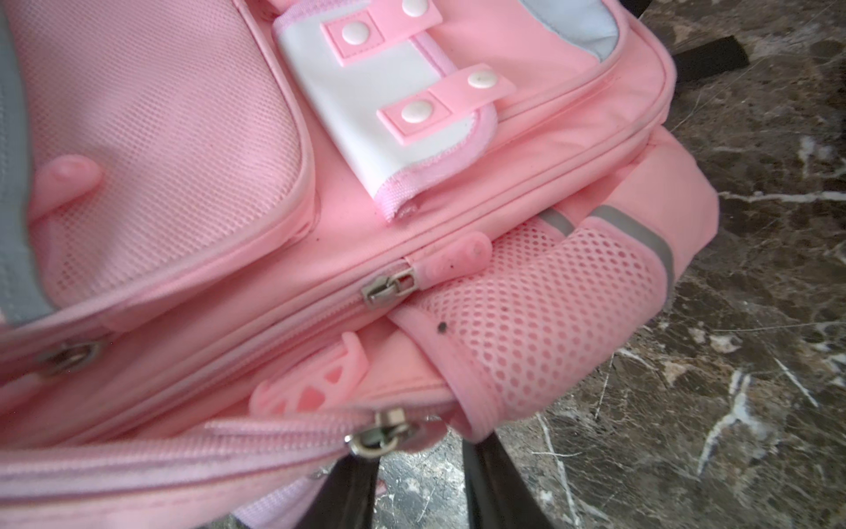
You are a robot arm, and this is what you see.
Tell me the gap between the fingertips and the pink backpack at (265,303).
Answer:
Around 6.2 cm
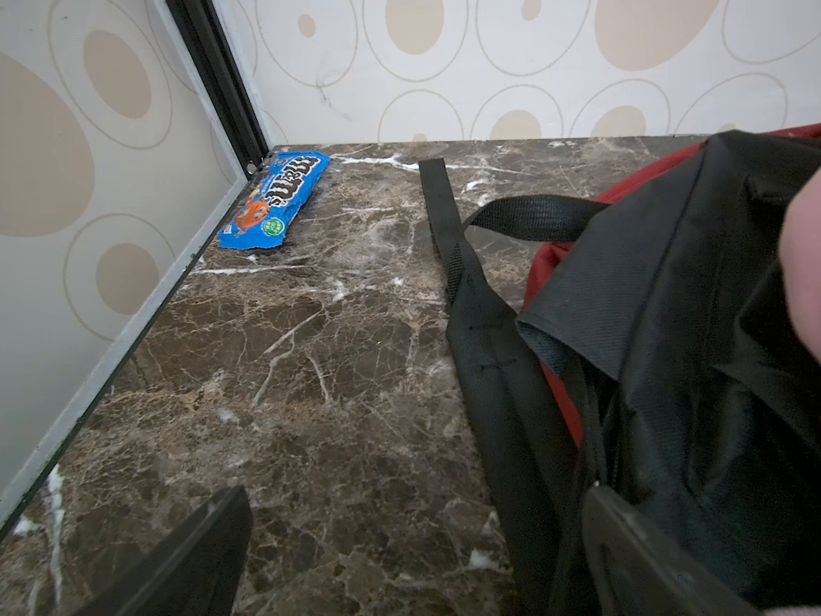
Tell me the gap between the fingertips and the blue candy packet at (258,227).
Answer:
Around 25.1 cm
